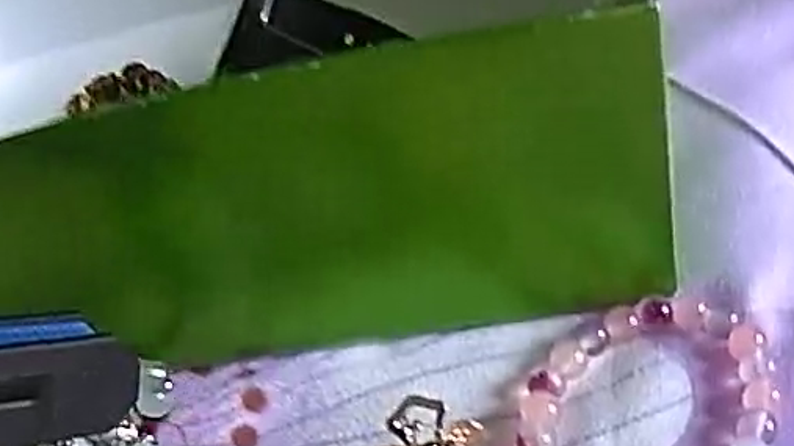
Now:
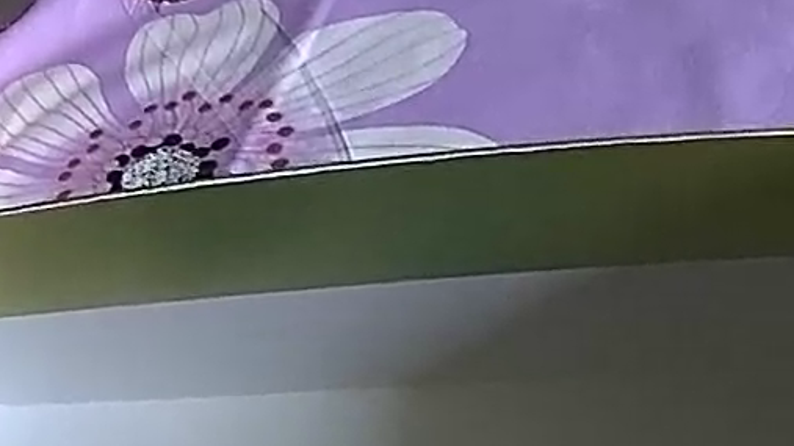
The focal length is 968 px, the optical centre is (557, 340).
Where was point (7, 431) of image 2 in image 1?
[34, 69]
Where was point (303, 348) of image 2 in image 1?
out of view
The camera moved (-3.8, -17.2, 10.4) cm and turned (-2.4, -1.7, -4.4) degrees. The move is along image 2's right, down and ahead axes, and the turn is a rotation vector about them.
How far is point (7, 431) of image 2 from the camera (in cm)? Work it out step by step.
Same point in image 1: (34, 69)
Lens distortion: too large to triangulate
Estimated depth ≈ 25.0 cm
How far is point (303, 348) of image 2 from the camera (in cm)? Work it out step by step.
Same point in image 1: out of view, so can't triangulate
Estimated depth ≈ 23.7 cm
